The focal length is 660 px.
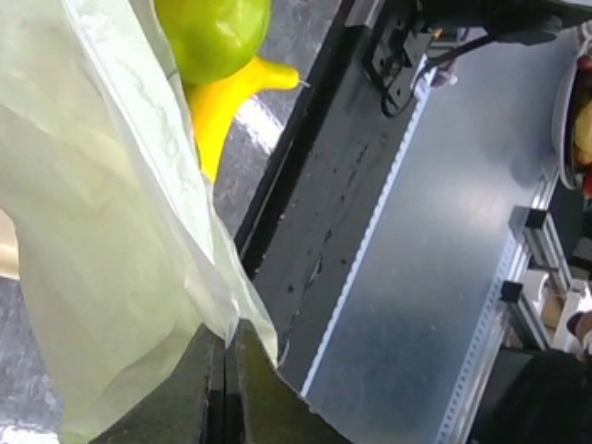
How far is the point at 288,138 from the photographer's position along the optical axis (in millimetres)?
479

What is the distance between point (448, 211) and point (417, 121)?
134 millimetres

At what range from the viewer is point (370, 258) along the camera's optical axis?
0.600 metres

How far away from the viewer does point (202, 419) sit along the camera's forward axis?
3.45 inches

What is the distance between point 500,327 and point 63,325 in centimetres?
86.6

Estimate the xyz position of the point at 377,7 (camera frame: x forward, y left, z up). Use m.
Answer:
(0.532, -0.063, 0.168)

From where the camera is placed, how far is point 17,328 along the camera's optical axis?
315mm

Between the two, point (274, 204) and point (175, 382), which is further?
point (274, 204)

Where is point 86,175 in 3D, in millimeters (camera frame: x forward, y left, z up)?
(152, 49, 11)

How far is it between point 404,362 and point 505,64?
0.359 m

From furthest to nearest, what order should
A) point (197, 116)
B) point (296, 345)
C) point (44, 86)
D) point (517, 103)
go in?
point (517, 103) > point (296, 345) > point (197, 116) > point (44, 86)

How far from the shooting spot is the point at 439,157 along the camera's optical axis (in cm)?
68.3

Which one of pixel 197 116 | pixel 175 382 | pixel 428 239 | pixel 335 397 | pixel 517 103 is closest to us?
pixel 175 382

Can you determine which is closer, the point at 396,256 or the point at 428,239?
the point at 396,256

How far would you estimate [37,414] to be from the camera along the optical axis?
332mm

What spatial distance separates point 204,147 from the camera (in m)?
0.338

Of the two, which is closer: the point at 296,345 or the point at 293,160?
the point at 293,160

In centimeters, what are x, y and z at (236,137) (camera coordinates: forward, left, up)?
(42.8, 3.9, 5.5)

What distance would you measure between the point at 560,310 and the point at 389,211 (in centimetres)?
64.4

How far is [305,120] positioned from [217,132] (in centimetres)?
15.9

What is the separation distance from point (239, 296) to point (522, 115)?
0.782m

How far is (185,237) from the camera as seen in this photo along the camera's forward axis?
146 mm

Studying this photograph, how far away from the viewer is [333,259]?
0.546 metres
